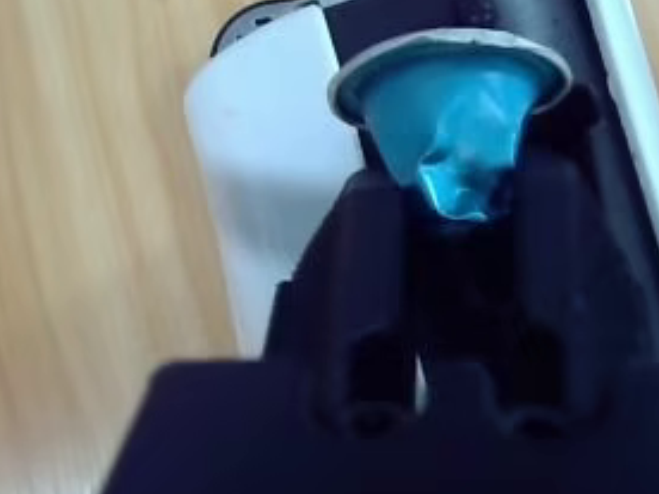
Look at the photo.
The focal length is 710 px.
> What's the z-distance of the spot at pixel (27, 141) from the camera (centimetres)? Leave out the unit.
32.3
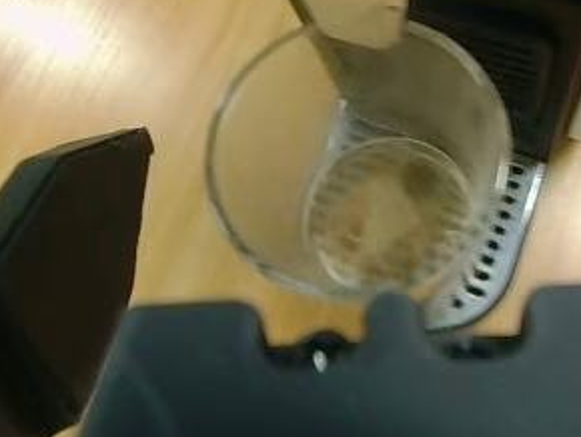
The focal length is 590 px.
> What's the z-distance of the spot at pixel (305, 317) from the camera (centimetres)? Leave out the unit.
24.1
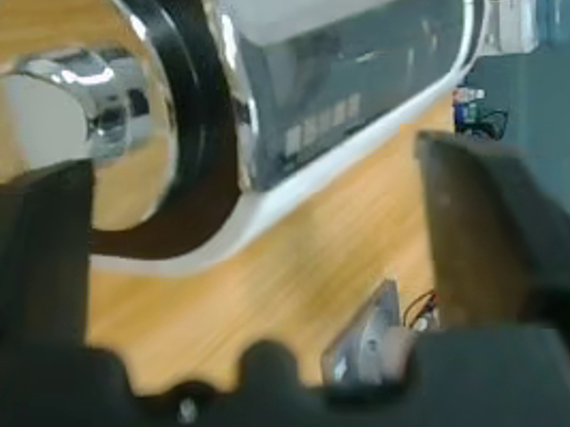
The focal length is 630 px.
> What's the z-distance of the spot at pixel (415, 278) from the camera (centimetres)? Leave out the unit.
90.5
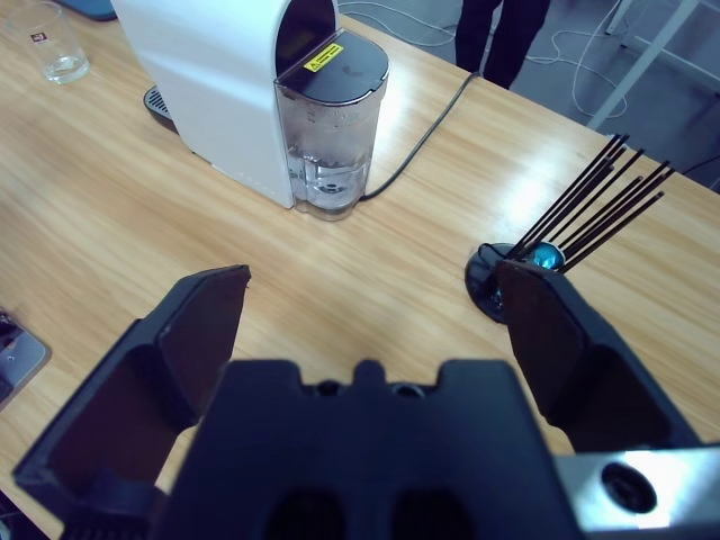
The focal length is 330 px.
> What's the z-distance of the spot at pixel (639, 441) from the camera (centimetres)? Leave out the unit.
6.2
